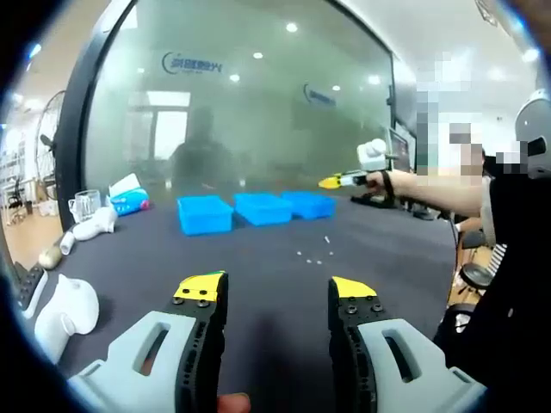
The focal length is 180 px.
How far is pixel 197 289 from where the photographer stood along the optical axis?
80mm

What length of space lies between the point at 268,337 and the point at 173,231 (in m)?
0.327

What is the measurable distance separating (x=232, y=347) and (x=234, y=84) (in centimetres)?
76.0

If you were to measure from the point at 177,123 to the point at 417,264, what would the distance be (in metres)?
0.780

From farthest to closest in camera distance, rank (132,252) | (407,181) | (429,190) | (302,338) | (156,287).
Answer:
(407,181), (429,190), (132,252), (156,287), (302,338)

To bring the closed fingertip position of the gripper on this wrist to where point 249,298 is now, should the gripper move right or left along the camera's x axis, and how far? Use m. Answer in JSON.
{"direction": "left", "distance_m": 0.036}

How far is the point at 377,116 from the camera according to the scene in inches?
44.53

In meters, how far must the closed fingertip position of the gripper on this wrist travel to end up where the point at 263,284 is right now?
0.120

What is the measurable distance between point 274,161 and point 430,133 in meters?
1.354

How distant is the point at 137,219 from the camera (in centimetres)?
37.8

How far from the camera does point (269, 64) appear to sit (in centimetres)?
63.8

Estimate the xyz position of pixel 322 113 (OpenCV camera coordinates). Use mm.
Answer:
(208, -447, 849)

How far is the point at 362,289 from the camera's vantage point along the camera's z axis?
3.29 inches

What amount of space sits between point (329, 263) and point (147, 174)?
2.018 feet

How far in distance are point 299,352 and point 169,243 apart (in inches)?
11.67

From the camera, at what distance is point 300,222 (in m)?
0.503

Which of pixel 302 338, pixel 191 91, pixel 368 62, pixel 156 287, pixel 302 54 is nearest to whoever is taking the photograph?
pixel 302 338

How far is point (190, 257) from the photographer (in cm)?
26.5

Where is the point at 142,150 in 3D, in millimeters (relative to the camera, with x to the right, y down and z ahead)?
(-474, -170, 472)

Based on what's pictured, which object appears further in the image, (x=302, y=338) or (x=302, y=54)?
(x=302, y=54)

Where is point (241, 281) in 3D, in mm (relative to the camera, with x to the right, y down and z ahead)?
(-55, 111, 226)

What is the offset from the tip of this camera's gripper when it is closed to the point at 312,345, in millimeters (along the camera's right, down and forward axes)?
(31, 86, 5)

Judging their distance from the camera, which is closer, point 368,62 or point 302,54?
point 302,54

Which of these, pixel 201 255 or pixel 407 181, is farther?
pixel 407 181

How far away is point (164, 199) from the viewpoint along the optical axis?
55.4 centimetres

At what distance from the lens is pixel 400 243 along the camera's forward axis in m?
0.364

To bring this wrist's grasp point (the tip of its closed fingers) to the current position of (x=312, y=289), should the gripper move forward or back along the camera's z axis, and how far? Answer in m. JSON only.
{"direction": "forward", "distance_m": 0.096}
